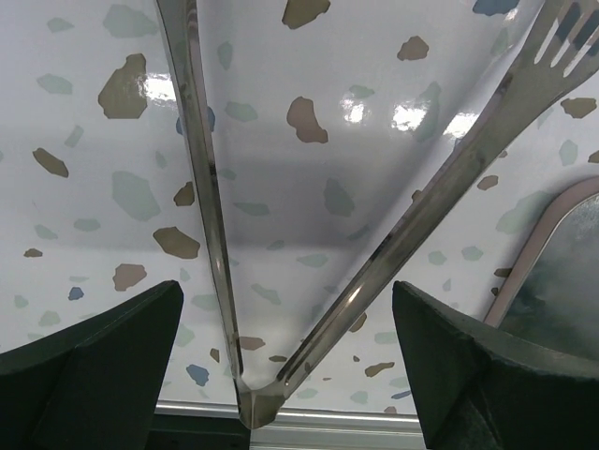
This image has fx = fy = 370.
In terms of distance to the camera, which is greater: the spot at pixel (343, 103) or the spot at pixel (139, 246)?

The spot at pixel (139, 246), it's more distant.

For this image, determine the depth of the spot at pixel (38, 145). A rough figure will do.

Roughly 14 cm.

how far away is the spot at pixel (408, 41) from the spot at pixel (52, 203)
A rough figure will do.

15 cm

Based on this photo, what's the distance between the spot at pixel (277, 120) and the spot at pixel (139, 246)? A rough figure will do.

That's roughly 9 cm.

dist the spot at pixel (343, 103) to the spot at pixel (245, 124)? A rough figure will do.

Approximately 4 cm.

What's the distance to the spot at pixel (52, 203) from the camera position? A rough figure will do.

That's 15 cm.

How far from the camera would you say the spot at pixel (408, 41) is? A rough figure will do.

Around 12 cm.

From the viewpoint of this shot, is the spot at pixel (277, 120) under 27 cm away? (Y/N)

Y

